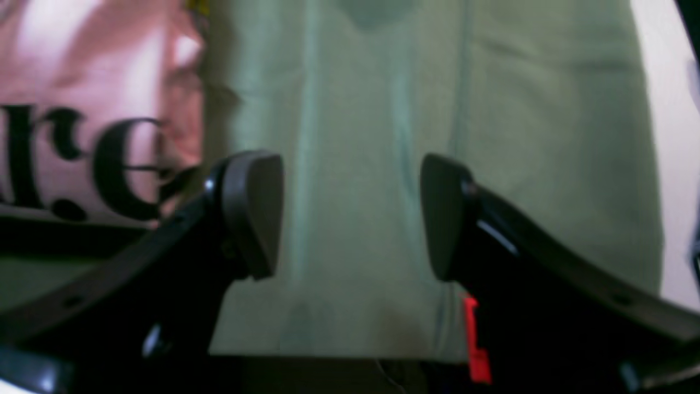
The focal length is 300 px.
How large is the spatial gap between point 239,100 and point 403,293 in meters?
0.18

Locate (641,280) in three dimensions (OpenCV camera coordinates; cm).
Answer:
(23.5, 6.7, 23.9)

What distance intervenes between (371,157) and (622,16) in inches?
11.35

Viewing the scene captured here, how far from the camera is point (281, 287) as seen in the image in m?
0.20

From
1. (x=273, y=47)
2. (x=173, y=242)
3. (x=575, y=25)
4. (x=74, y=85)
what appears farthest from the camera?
(x=575, y=25)

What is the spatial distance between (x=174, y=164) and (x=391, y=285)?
16.4cm

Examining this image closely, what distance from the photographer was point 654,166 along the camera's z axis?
0.26 m

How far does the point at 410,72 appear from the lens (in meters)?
0.24

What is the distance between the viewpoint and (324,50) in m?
0.23

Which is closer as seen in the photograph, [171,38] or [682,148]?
[171,38]

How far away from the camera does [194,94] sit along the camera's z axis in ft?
0.67

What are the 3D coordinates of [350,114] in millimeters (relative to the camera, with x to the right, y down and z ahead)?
(0, -62, 223)

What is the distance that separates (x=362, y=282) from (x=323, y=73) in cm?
15.5

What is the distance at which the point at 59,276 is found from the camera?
6.93 inches

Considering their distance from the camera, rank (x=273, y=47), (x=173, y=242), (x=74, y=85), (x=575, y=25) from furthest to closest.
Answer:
(x=575, y=25) → (x=273, y=47) → (x=74, y=85) → (x=173, y=242)

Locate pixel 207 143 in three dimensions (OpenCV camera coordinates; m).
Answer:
(-0.097, -0.036, 0.203)

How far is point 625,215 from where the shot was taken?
24.8cm

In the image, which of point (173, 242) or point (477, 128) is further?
point (477, 128)

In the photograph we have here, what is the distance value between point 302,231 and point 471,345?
0.472 ft

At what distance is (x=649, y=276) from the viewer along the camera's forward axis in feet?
0.79

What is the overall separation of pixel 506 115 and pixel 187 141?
9.55 inches

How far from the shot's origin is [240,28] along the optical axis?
0.22 metres

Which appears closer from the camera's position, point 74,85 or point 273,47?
point 74,85
